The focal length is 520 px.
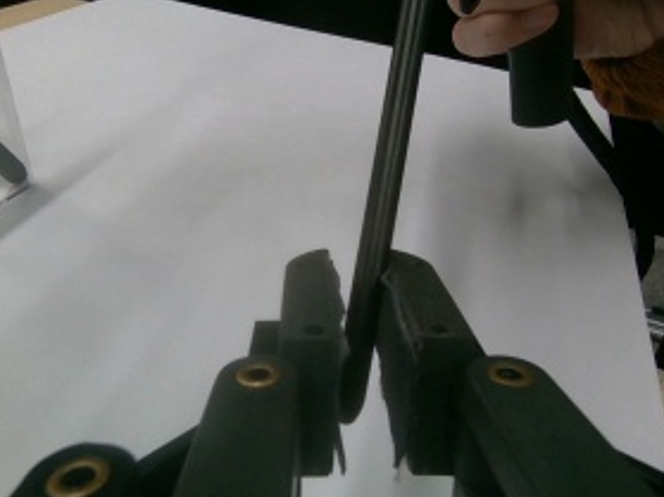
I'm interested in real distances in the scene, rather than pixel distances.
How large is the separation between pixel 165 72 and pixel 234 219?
0.645ft

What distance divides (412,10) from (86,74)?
35.3 cm

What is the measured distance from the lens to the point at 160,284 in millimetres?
220

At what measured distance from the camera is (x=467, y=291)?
0.247m

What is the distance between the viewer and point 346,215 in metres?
0.281

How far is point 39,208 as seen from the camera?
247mm

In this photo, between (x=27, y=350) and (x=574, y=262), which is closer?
(x=27, y=350)

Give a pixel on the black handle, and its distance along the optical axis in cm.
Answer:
[396,131], 9.0 cm

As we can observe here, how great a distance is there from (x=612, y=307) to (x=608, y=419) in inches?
2.78

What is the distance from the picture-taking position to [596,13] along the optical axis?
23.8 centimetres

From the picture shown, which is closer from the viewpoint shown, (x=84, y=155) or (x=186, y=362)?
(x=186, y=362)

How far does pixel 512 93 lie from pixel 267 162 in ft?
0.473

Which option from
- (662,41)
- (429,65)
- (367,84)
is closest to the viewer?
(662,41)

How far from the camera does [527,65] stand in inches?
8.63

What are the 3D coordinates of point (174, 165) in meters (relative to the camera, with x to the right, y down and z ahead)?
(-0.091, -0.048, 0.295)

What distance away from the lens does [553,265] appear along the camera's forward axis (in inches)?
10.72

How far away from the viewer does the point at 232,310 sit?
8.43 inches

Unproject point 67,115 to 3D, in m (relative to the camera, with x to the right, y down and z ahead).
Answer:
(-0.169, -0.085, 0.322)
